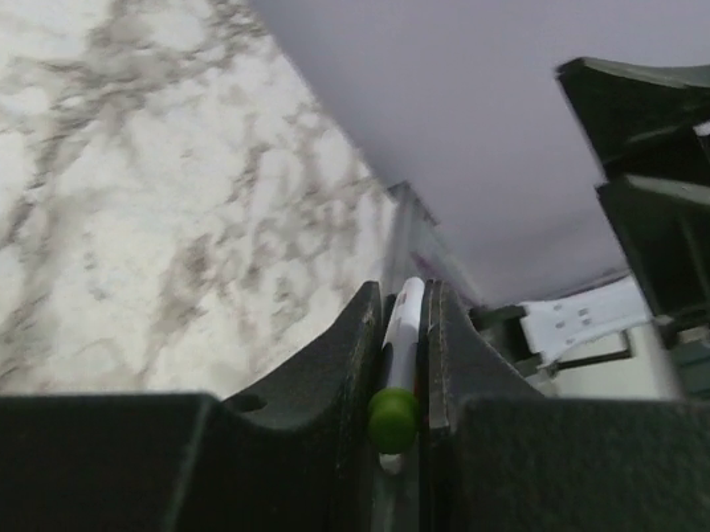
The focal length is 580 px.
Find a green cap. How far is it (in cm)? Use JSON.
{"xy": [394, 405], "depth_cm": 9.1}
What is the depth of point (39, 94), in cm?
35.0
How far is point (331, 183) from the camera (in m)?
0.640
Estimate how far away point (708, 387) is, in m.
2.367
